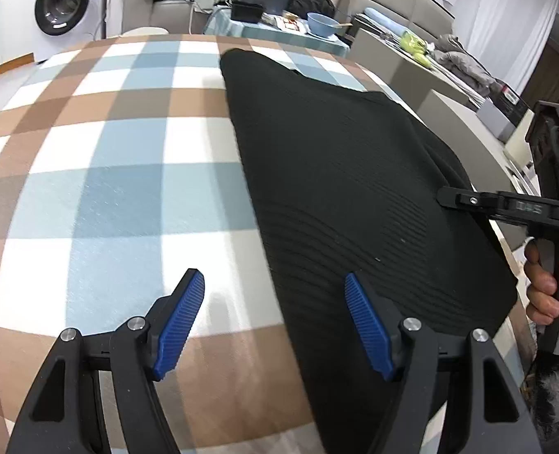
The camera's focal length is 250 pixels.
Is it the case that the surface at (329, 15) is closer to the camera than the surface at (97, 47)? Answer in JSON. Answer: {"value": false}
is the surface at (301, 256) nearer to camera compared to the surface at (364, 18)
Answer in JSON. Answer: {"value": true}
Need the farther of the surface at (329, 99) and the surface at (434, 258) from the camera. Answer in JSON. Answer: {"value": "surface at (329, 99)"}
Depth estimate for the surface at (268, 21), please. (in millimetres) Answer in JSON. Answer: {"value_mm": 875}
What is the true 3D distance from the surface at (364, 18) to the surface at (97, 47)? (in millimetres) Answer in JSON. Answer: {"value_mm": 2707}
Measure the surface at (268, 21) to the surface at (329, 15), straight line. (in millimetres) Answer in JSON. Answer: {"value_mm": 779}
